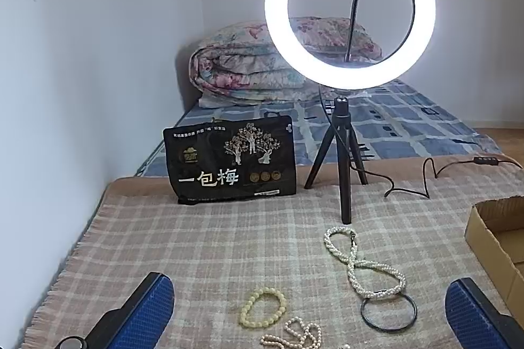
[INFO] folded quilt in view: yes
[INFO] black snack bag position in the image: 231,163
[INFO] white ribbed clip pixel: no white ribbed clip visible
